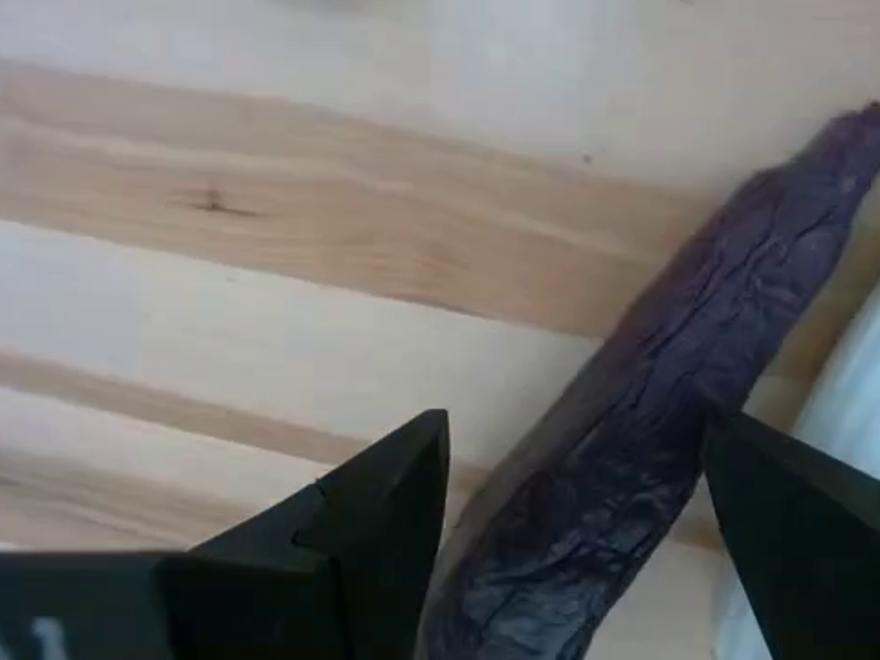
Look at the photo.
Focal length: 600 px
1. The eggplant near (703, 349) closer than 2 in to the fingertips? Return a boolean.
True
